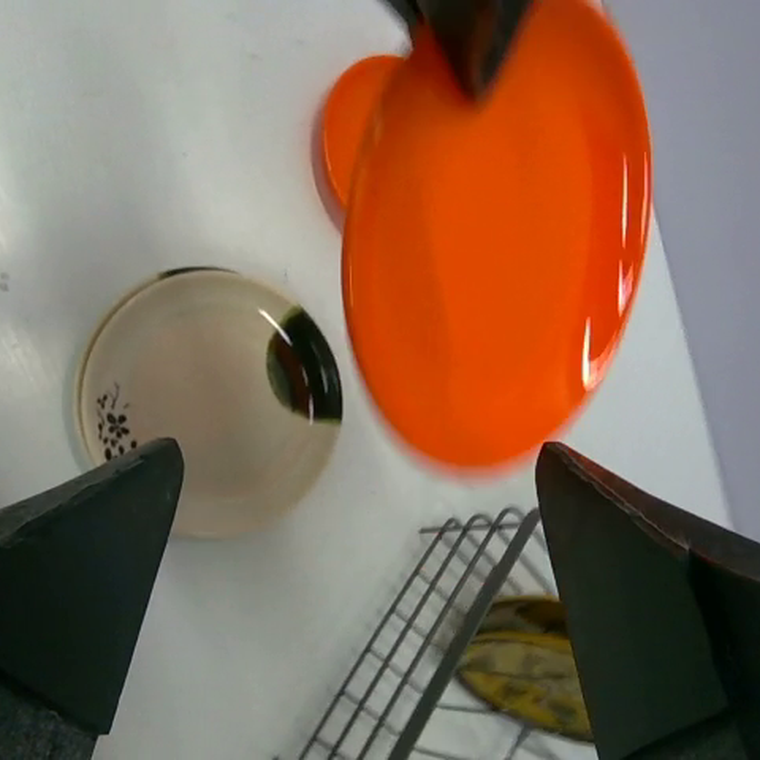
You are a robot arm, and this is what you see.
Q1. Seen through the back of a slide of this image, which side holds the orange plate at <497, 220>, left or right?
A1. Left.

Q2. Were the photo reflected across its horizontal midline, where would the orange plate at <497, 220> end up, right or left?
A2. Right.

